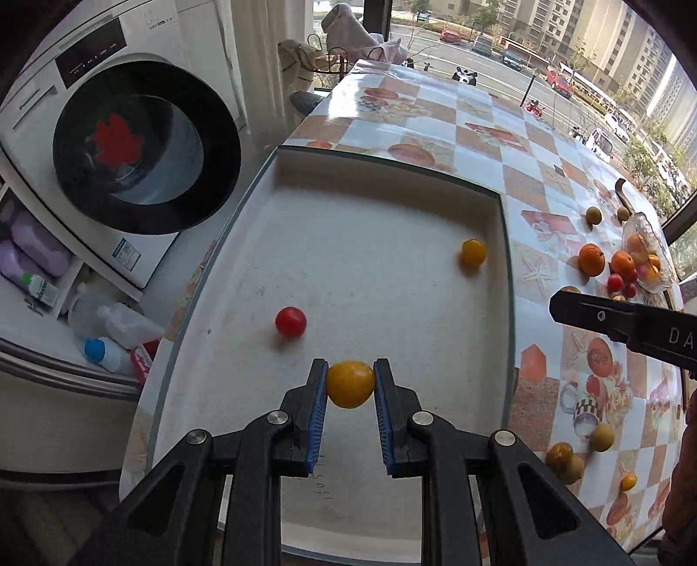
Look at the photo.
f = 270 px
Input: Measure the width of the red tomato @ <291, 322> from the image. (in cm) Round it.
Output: 2
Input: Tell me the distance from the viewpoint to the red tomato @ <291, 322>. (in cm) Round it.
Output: 16
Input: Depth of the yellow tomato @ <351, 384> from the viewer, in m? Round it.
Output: 0.10
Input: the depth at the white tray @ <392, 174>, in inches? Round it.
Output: 9
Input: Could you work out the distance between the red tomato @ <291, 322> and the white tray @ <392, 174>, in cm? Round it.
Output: 16
